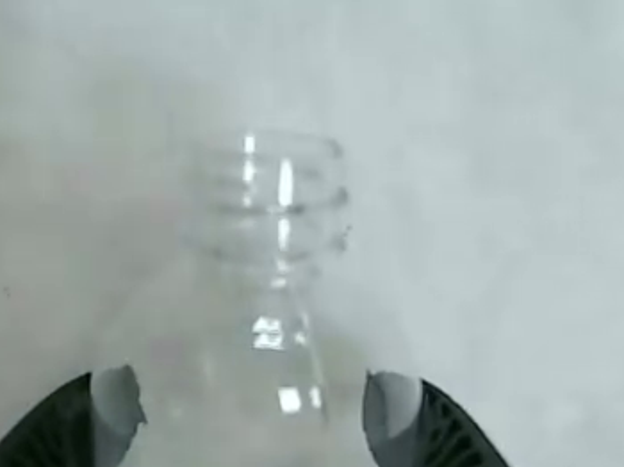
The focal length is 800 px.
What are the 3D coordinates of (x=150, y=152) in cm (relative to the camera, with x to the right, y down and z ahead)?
(-2.5, -1.3, 12.6)

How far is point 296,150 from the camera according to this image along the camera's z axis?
0.412 ft

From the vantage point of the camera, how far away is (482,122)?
128 millimetres

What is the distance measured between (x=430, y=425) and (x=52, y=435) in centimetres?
5.6

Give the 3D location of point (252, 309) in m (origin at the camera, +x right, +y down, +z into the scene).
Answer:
(-0.009, 0.012, 0.127)

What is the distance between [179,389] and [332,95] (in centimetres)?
5.2

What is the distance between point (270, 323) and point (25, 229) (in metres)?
0.041

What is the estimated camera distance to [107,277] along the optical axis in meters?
0.128

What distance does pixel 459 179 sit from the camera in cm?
12.9

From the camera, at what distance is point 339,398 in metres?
0.129

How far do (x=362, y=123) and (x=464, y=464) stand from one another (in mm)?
53

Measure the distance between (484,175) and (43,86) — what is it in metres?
0.069

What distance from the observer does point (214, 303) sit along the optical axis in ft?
0.414

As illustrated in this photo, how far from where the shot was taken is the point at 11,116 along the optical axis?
0.124m

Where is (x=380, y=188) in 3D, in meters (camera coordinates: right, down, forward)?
(0.011, -0.007, 0.128)

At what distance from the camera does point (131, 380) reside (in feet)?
0.416

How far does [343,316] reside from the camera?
128 millimetres
